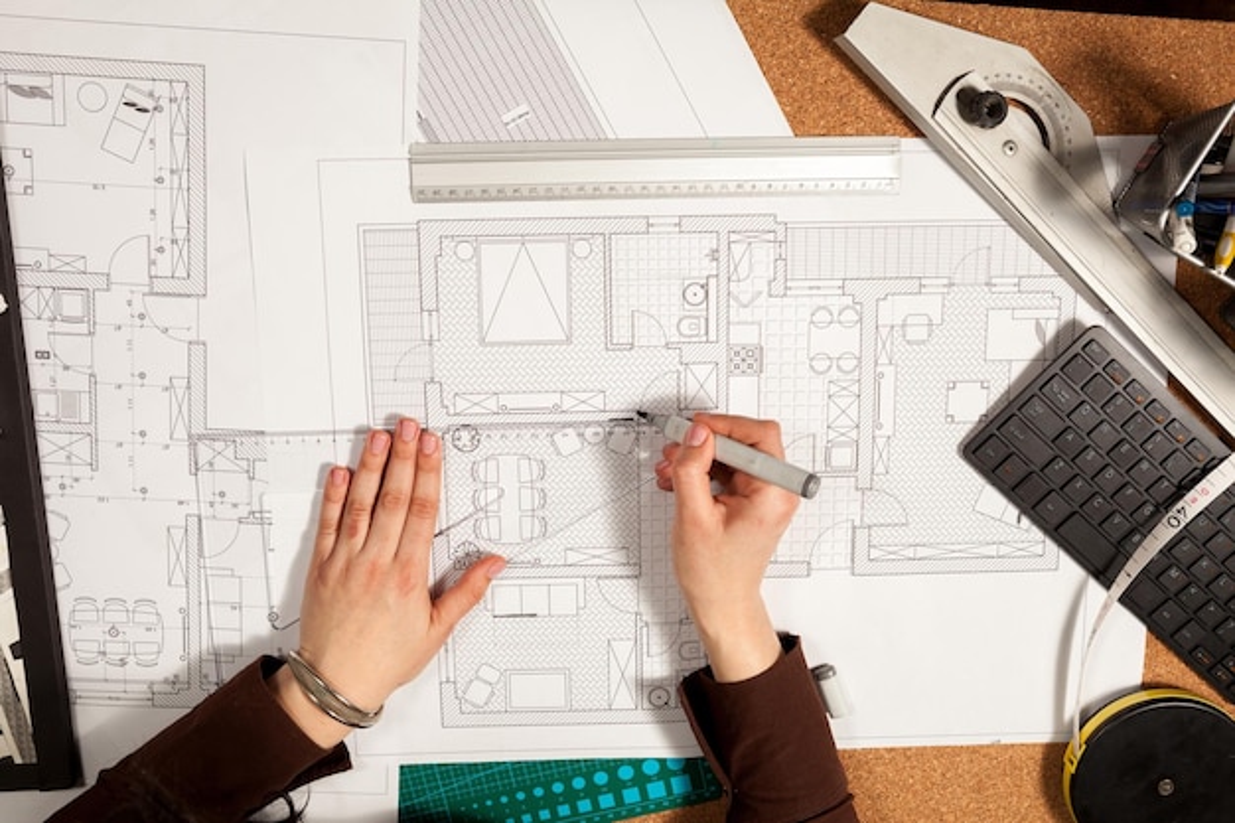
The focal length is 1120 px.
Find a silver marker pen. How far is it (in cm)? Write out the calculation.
Location: (744, 456)
Opposite edges: (640, 413), (817, 490)
Size in pixels = √((817 − 640)² + (490 − 413)²) = 193 px
Physical size ≈ 11.6 cm
Distance from the camera = focal length × physical size ÷ size in pixels = 1120 × 11.6 ÷ 193 = 67.3 cm
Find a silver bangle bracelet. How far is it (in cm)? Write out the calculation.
Location: (330, 695)
Opposite edges: (287, 660), (367, 727)
Size in pixels = √((367 − 287)² + (727 − 660)²) = 104 px
Physical size ≈ 6.6 cm
Distance from the camera = focal length × physical size ÷ size in pixels = 1120 × 6.6 ÷ 104 = 71.1 cm
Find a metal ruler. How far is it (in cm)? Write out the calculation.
Location: (653, 170)
Opposite edges: (413, 174), (898, 162)
Size in pixels = √((898 − 413)² + (174 − 162)²) = 485 px
Physical size ≈ 30.7 cm
Distance from the camera = focal length × physical size ÷ size in pixels = 1120 × 30.7 ÷ 485 = 70.9 cm
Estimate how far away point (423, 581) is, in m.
0.715
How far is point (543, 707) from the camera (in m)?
0.754
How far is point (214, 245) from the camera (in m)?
0.711
